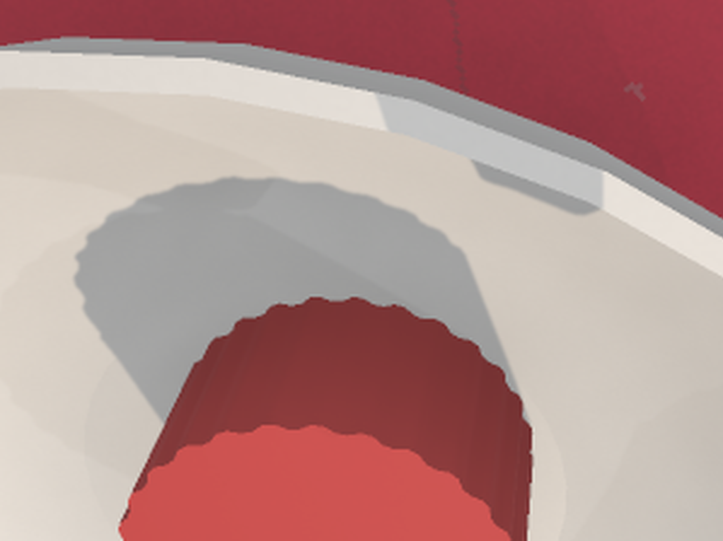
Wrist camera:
From the spot at pixel x=47, y=402 to the cap @ x=334, y=505 it is 5.5 centimeters.
From the bowl @ x=59, y=344 to the spot at pixel x=540, y=334 it is 6.8 centimeters.
From the spot at pixel x=344, y=358 to the spot at pixel x=639, y=80 it is 5.0 centimeters.
From the spot at pixel x=617, y=351 to the spot at pixel x=354, y=361 it is 3.5 centimeters.
Of the spot at pixel x=330, y=460 and the bowl @ x=59, y=344, the lower depth value goes to the spot at pixel x=330, y=460.
